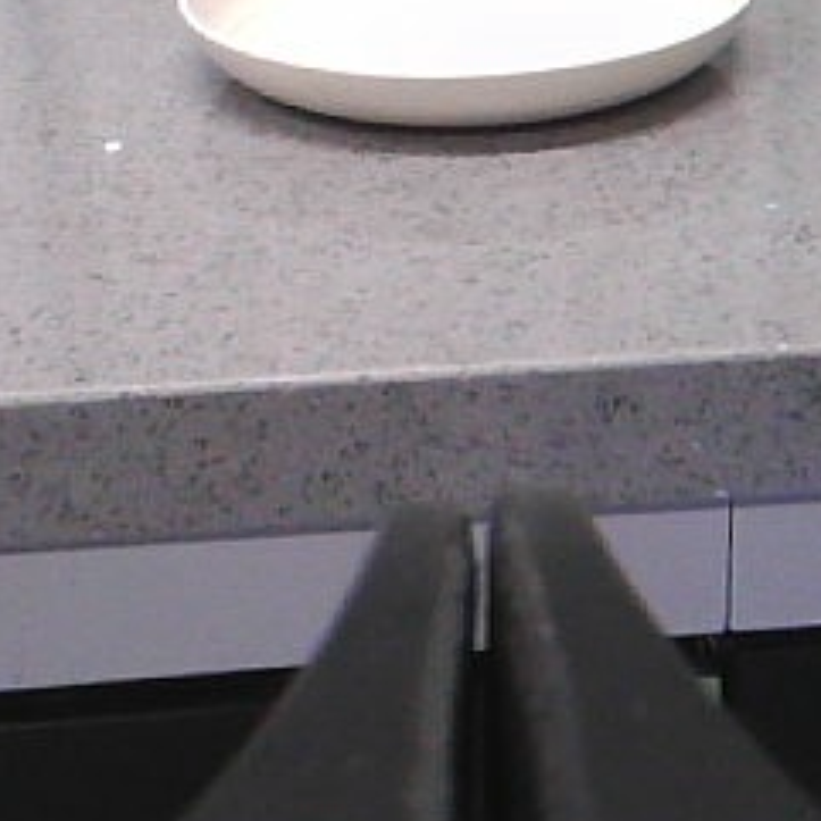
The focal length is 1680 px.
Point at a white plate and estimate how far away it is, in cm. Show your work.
Location: (461, 18)
Edges: (185, 17), (740, 17)
Size in the image = 740 - 185 = 555 px
True size ≈ 18.5 cm
Depth = focal length · true size / size in the image = 1680 · 18.5 / 555 = 56.0 cm
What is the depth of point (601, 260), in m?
0.435
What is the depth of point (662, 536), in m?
0.417
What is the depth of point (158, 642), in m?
0.416
